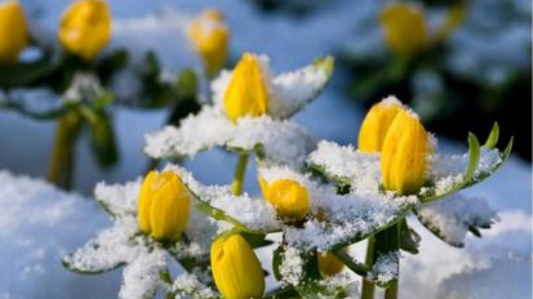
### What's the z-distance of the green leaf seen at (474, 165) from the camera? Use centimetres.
34.5

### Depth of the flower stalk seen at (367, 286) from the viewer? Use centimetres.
37.3

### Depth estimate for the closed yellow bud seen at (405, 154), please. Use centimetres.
35.3

